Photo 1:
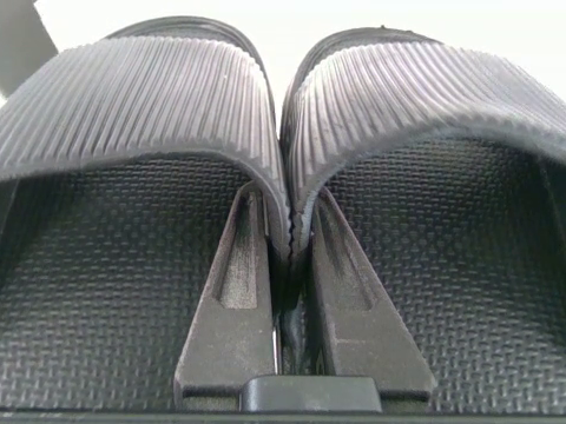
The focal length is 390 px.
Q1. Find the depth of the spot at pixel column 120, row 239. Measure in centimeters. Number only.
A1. 11.0

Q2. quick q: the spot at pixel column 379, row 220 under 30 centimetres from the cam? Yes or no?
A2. yes

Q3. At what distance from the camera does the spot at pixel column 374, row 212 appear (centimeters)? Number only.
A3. 11.9

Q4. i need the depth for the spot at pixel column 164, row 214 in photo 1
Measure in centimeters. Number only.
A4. 11.5

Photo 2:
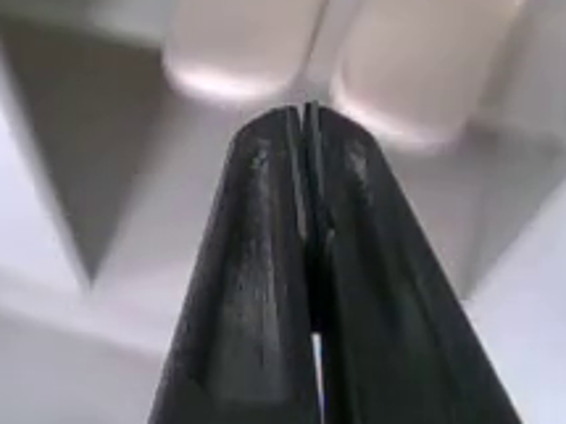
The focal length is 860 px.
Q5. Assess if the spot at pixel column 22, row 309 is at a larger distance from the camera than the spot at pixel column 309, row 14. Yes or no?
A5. yes

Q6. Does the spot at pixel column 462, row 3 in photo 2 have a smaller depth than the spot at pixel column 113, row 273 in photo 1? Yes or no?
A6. no

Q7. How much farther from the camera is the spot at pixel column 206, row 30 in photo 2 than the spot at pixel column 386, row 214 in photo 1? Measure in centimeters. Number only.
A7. 34.8

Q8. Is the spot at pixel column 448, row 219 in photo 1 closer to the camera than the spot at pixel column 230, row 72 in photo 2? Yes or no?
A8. yes

